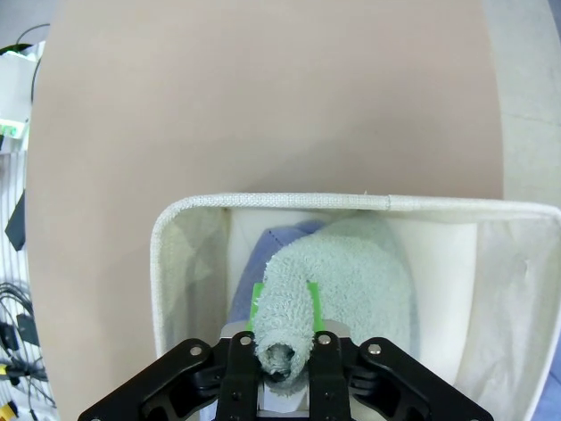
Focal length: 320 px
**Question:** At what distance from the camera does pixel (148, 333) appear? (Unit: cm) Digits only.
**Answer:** 33.5

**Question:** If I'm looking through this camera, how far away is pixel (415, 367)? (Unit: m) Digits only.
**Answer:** 0.085

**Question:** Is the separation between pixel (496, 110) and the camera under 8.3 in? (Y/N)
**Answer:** N

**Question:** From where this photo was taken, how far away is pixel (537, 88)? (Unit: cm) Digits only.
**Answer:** 92.5

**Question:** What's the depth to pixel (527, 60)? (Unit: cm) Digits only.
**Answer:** 92.1

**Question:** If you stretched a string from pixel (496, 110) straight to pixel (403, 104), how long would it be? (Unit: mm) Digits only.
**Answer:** 113

